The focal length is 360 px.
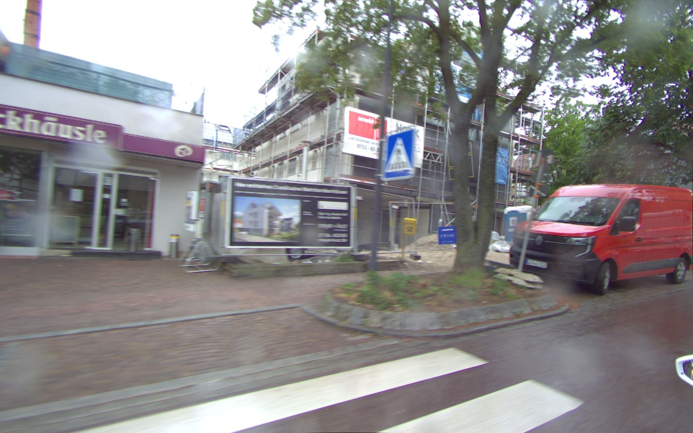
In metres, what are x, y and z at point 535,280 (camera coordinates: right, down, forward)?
(3.94, 1.26, 7.53)

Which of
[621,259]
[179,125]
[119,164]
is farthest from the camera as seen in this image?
[179,125]

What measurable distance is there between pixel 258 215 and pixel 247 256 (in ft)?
3.21

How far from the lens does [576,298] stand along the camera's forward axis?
6.97 meters

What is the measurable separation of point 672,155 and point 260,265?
18.0m

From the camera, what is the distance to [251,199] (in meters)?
8.58

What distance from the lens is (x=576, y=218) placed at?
25.3ft

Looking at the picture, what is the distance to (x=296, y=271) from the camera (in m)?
8.36

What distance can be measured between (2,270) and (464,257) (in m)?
9.12

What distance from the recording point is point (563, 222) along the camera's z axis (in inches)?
315

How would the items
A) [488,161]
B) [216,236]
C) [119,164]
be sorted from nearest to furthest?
[488,161], [216,236], [119,164]

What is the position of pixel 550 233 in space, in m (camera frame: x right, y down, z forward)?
(4.47, 0.31, 7.87)

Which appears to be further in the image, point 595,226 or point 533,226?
point 533,226

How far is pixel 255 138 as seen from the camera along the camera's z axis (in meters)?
28.5

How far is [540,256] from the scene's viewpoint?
26.2ft

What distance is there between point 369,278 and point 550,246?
4.73 metres

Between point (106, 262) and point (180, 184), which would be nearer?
point (106, 262)

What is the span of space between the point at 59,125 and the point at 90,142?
2.25ft

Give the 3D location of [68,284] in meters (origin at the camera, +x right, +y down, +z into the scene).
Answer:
(-5.01, 1.12, 6.33)

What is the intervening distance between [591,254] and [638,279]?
10.3 ft

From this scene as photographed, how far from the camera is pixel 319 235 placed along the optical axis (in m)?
9.21

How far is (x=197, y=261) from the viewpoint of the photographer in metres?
9.56

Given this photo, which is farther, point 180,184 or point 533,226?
point 180,184
